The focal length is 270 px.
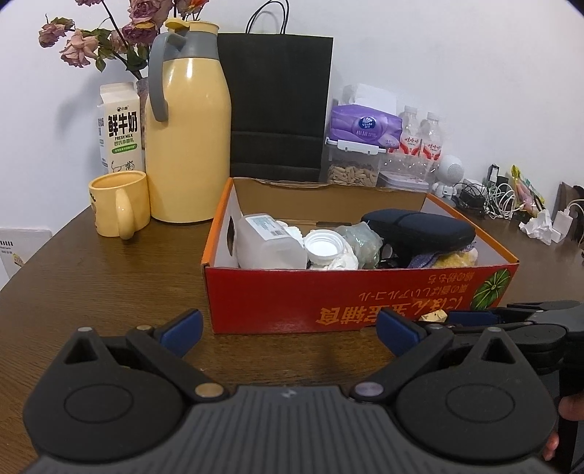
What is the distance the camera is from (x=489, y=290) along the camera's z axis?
23.8cm

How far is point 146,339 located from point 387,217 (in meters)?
0.279

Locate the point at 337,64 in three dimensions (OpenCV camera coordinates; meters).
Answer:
(0.107, -0.408, 0.516)

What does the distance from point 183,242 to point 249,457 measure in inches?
13.54

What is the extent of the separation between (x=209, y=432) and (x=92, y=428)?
0.027 m

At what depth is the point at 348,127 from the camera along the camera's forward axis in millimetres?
467

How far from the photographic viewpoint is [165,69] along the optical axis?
0.984 ft

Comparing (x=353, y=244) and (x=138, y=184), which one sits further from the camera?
(x=138, y=184)

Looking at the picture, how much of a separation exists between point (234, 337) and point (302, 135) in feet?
1.301

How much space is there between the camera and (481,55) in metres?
0.480

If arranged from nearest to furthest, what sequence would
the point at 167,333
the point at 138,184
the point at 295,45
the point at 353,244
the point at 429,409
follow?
1. the point at 429,409
2. the point at 167,333
3. the point at 353,244
4. the point at 138,184
5. the point at 295,45

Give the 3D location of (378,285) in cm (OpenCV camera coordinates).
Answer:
(7.0, 3.3, 20.6)

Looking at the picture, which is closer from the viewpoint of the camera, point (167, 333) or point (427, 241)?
point (167, 333)

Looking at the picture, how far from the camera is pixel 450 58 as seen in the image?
1.634 feet

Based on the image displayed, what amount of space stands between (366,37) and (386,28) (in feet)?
0.211

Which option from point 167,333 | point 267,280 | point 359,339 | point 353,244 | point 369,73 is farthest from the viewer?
point 369,73

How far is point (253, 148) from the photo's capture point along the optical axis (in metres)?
0.496

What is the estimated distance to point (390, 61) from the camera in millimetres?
512

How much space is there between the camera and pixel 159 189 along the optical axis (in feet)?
1.217

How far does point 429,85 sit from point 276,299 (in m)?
0.666

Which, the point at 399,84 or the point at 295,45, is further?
the point at 399,84

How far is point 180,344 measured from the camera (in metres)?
0.110

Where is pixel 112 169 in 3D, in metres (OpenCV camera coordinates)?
(-0.324, -0.137, 0.409)
